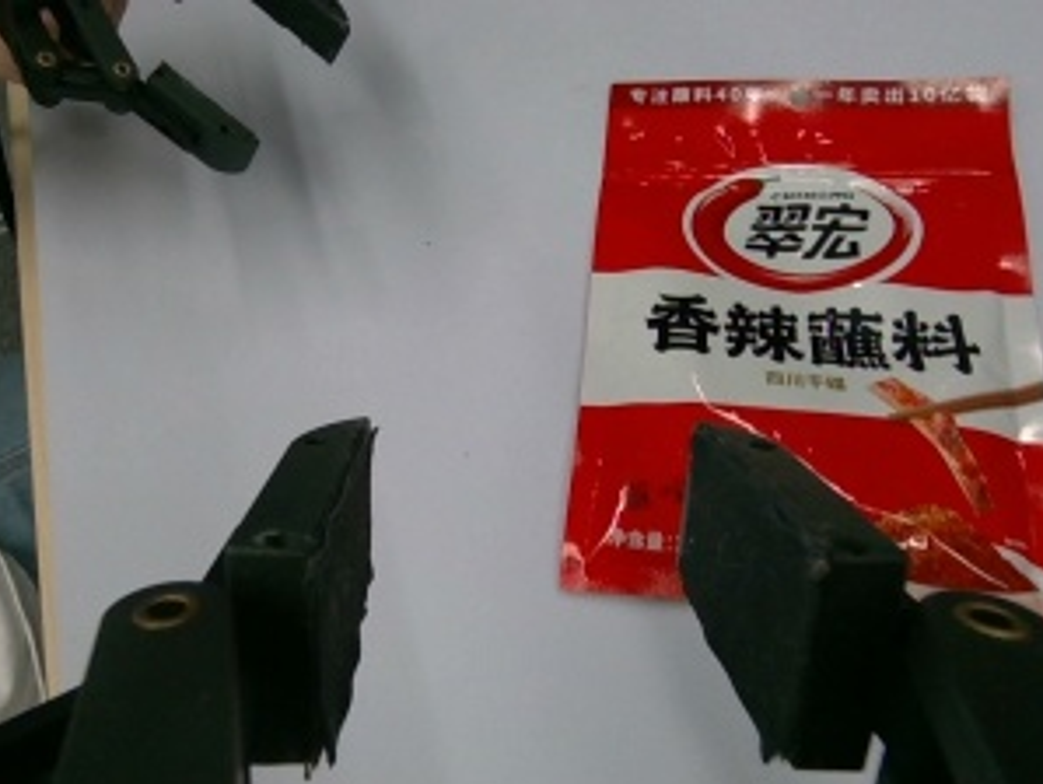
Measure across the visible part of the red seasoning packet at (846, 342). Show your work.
Physical size ≈ 15.5 cm
Edge pixels: (590, 316), (1039, 362)
Size in the image = √((1039 - 590)² + (362 - 316)²) = 451 px
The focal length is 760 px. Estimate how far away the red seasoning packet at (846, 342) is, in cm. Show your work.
Distance = focal length · physical size / size in the image = 760 · 15.5 / 451 = 26.1 cm
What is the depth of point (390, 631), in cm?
26.0
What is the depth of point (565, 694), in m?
0.244
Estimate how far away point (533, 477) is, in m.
0.275
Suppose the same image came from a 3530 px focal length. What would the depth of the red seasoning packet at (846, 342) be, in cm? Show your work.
Distance = focal length · physical size / size in the image = 3530 · 15.5 / 451 = 121.3 cm
